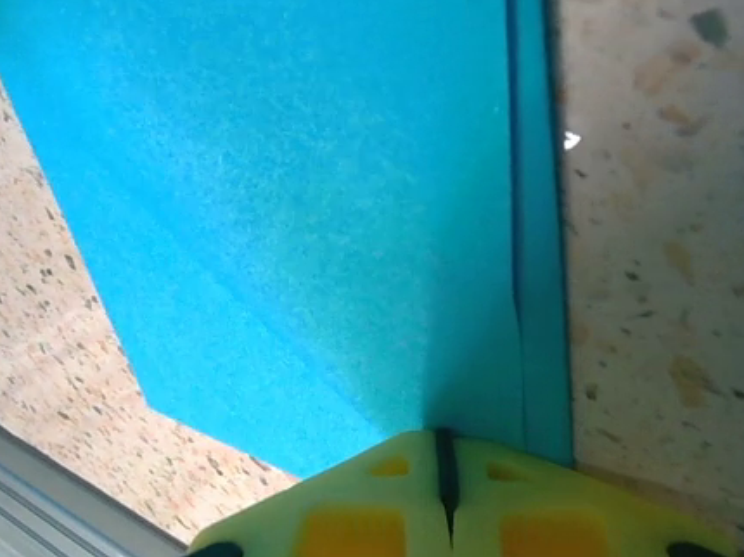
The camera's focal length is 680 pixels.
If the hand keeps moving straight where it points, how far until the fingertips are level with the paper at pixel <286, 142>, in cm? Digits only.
0.6
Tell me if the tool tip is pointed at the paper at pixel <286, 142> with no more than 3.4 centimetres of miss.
no
